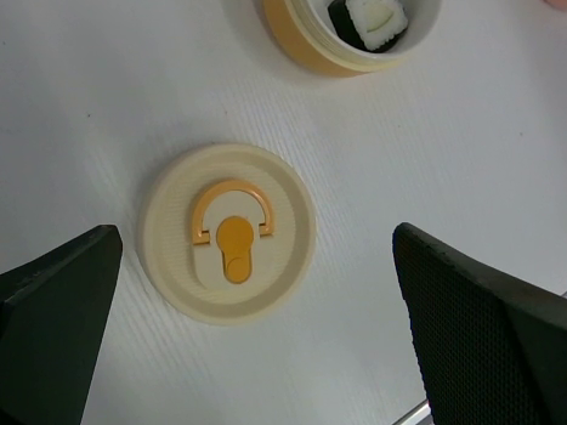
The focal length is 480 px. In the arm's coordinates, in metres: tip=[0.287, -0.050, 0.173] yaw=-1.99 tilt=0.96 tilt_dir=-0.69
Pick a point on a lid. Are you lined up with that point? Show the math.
Lid: at (227, 217)
Where the gripper would land if lowered straight down: (170, 215)
Offset right in the picture ≈ 0.036 m
Offset up in the picture ≈ -0.003 m
Picture right, in the arm's axes = (cos(yaw), sin(yaw)) = (cos(-1.99), sin(-1.99)) = (-0.407, -0.913)
Picture up, in the arm's axes = (-sin(yaw), cos(yaw)) = (0.913, -0.407)
Move = offset right × picture right + offset up × picture up = 0.036 × (-0.407, -0.913) + (-0.003) × (0.913, -0.407) = (-0.017, -0.032) m
Goal = tip + move = (0.287, -0.050) + (-0.017, -0.032) = (0.270, -0.082) m
Length of the move = √((-0.017)² + (-0.032)²) = 0.036 m
Lined up (within 0.02 m)? 0.036 ≥ 0.02, so no
